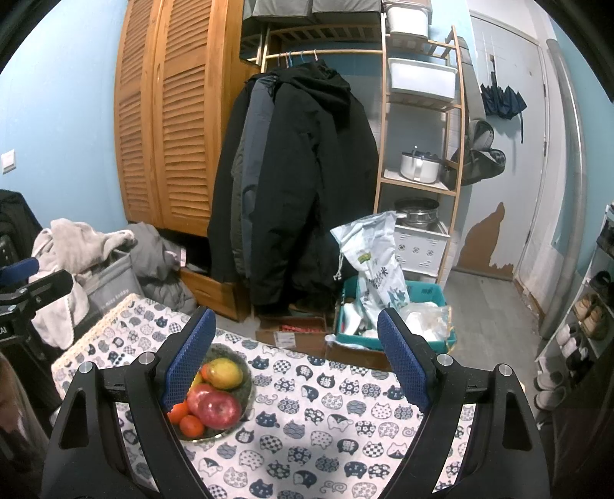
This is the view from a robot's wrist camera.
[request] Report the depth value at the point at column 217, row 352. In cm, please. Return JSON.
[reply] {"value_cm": 49.8}
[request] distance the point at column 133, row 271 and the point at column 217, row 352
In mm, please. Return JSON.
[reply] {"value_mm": 431}
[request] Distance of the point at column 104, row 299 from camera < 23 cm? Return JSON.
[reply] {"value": false}
